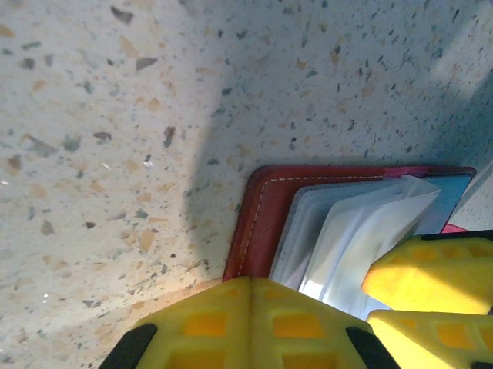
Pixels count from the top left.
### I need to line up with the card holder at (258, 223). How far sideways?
Right 0.002 metres

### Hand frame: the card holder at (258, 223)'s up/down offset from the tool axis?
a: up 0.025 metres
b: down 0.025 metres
a

